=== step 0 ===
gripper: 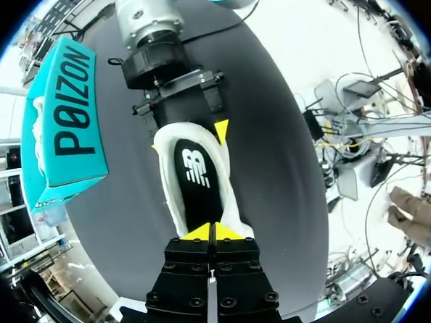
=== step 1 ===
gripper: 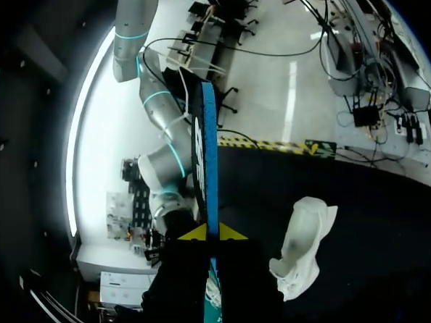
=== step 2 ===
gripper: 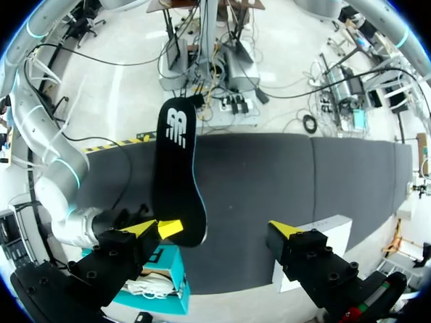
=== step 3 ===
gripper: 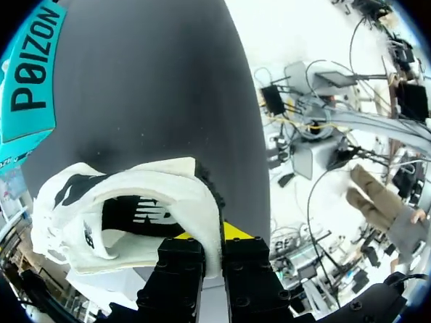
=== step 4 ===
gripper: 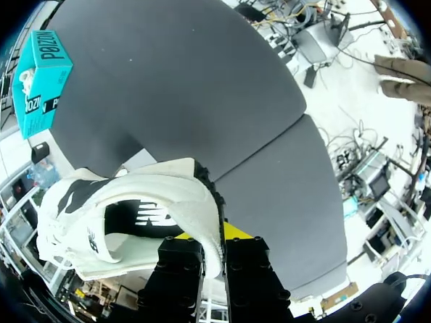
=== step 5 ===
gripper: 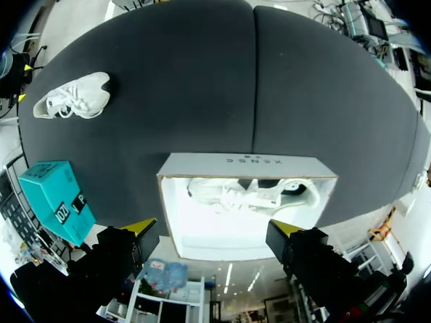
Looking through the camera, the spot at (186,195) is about 389 mm away.
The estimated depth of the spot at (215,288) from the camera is 2231 mm.
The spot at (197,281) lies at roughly 2083 mm from the camera.
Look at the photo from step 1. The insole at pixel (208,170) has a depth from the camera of 79 mm.
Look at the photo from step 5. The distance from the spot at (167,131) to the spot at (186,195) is 169 mm.
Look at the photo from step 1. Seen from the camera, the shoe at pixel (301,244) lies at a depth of 278 mm.
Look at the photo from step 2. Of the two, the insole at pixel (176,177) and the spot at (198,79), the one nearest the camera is the insole at pixel (176,177).
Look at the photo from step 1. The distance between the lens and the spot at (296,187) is 377 mm.
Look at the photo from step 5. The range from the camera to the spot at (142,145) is 337 mm.
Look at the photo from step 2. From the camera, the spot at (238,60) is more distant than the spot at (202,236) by 765 mm.
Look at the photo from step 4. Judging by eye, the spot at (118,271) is 87 mm from the camera.
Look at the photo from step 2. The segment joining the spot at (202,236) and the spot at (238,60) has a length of 1214 mm.
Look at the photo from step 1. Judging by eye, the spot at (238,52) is 2294 mm from the camera.
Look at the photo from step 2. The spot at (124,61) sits 1278 mm from the camera.
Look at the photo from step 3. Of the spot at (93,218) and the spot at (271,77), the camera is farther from the spot at (271,77).
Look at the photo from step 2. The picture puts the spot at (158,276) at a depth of 483 mm.
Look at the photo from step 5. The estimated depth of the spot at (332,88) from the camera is 270 mm.
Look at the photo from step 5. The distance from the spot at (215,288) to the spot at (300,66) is 3349 mm.
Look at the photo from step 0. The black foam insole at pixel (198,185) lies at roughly 218 mm from the camera.
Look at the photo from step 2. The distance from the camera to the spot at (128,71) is 1281 mm.
